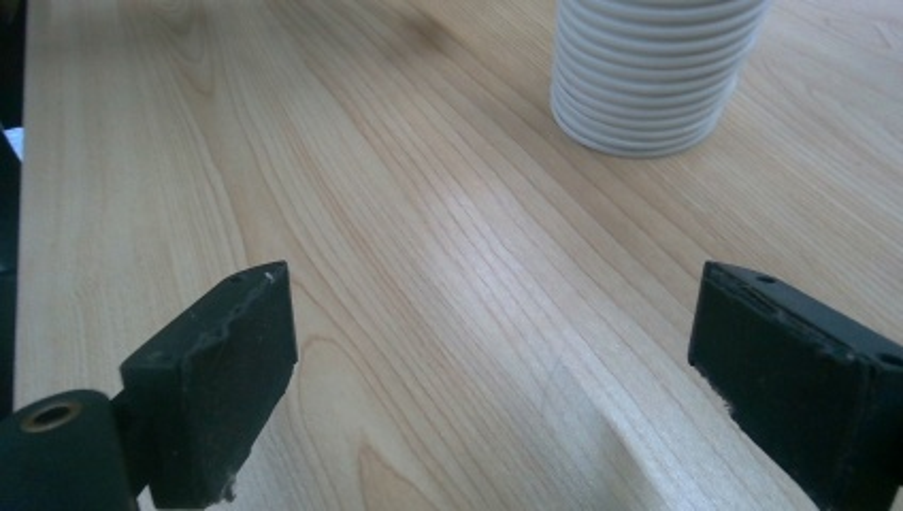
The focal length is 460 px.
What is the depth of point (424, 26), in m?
0.266
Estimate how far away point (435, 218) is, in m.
0.184
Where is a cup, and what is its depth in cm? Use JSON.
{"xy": [650, 54], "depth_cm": 15.1}
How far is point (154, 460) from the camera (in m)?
0.061
